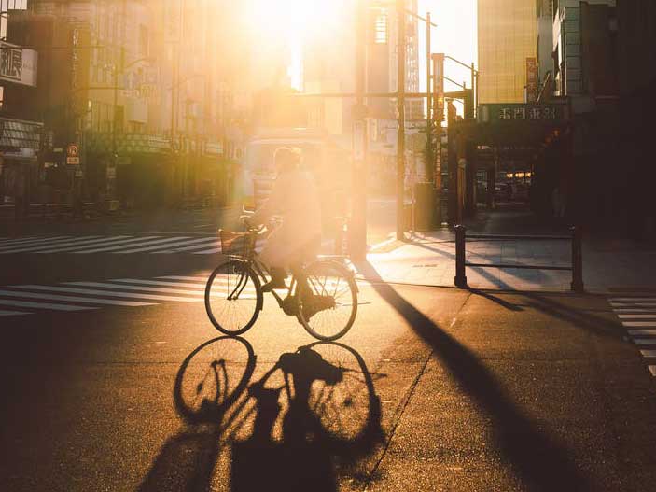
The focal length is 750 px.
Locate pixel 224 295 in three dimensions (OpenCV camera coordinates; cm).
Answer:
(-117, 56, 854)

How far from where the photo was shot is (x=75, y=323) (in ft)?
31.4

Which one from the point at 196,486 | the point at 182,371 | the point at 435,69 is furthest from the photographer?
the point at 435,69

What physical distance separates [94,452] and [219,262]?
537 inches

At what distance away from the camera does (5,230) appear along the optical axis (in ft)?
101

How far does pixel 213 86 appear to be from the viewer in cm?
7802

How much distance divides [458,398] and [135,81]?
57.2 metres

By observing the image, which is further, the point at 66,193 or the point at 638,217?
the point at 66,193

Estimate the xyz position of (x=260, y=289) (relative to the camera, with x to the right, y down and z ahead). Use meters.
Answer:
(-0.74, 0.48, 8.33)

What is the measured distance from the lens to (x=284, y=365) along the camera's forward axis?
701 centimetres

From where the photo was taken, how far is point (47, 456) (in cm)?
441

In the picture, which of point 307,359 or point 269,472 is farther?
point 307,359

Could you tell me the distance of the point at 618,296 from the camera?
12.1 metres

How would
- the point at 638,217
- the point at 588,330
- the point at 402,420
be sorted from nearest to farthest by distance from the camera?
the point at 402,420 < the point at 588,330 < the point at 638,217

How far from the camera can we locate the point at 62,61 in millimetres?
51625

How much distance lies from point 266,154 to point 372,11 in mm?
10654

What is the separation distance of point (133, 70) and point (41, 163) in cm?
1397

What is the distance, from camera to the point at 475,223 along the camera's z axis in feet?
119

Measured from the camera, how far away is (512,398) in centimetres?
571

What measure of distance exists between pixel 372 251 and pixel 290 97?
9865 mm

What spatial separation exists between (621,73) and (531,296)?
2041 cm

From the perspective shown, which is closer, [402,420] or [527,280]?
[402,420]

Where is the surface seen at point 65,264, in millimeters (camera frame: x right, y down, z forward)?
(-6053, 431, 17432)
